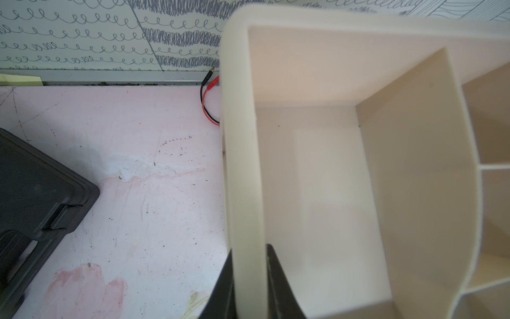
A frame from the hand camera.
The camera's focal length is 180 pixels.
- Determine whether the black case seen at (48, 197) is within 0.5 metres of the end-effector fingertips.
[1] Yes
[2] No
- 1
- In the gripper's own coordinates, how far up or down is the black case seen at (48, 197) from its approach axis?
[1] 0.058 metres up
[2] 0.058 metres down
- 2
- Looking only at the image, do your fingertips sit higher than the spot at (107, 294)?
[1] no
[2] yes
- 2
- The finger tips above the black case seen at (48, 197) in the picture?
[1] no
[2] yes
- 1
